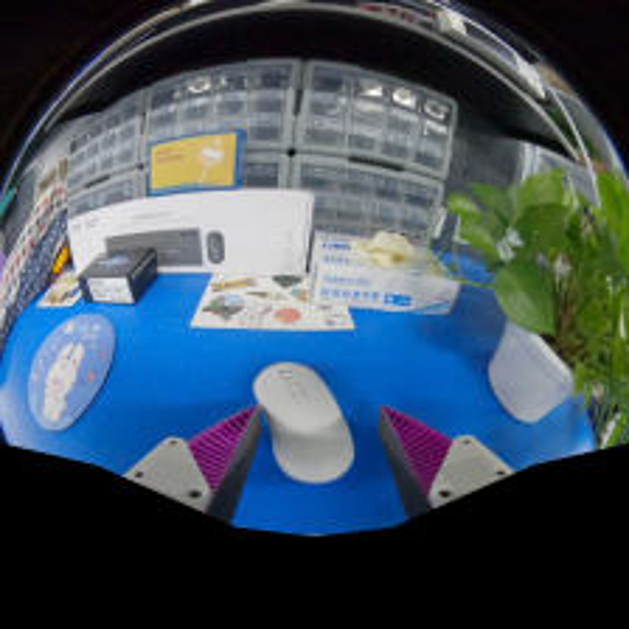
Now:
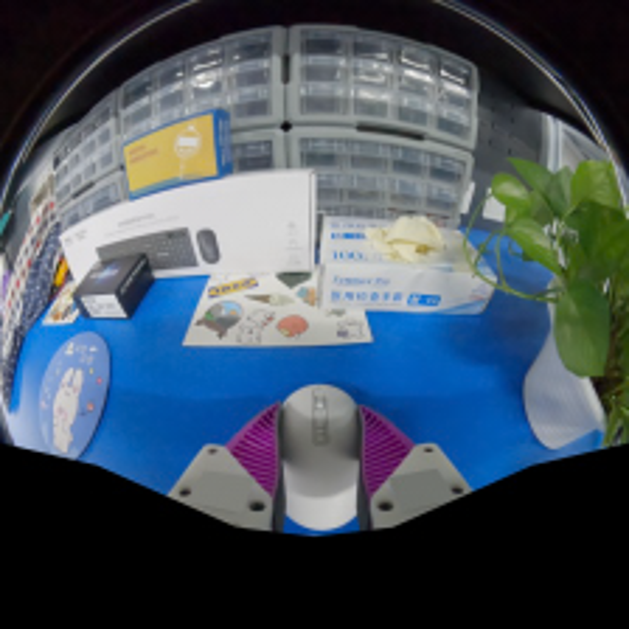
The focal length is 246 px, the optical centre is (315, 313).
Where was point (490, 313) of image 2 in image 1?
[454, 314]
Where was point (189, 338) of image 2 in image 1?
[196, 320]
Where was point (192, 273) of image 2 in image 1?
[196, 271]
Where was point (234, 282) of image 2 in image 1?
[235, 280]
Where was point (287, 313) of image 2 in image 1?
[283, 305]
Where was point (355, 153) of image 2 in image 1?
[345, 180]
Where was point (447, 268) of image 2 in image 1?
[417, 273]
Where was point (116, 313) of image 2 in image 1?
[123, 297]
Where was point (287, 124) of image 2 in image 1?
[293, 151]
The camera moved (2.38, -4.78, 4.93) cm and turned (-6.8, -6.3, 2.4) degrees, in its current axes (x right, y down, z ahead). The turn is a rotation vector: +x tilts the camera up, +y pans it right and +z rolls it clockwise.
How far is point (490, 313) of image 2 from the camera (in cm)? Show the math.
In image 1: (454, 314)
Lens distortion: too large to triangulate
Estimated depth ≈ 28.2 cm
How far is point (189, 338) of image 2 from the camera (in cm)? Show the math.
In image 1: (196, 320)
Lens distortion: too large to triangulate
Estimated depth ≈ 25.2 cm
